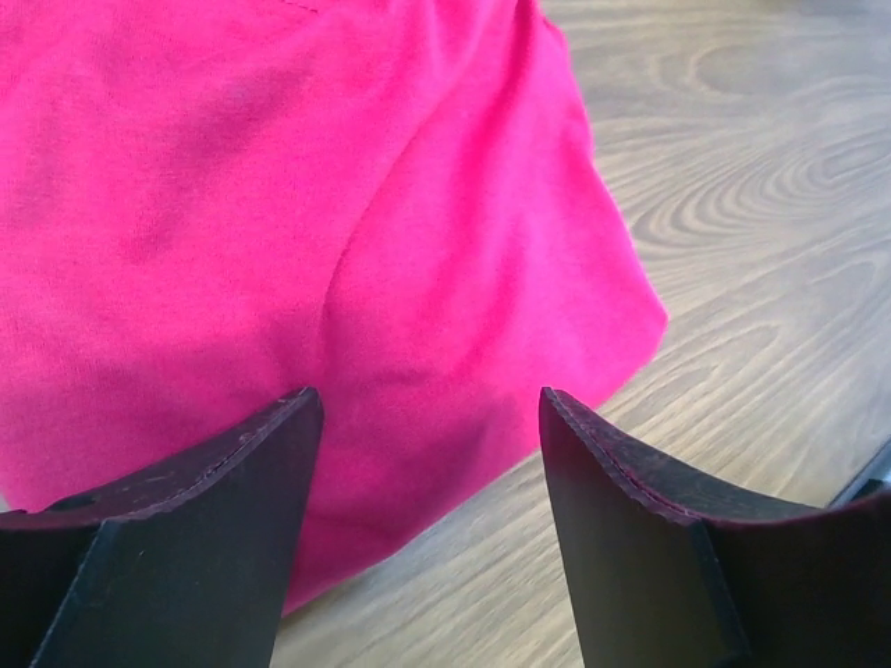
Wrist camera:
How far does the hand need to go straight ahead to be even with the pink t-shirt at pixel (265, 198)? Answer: about 0.041 m
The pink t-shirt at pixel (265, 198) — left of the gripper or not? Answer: yes
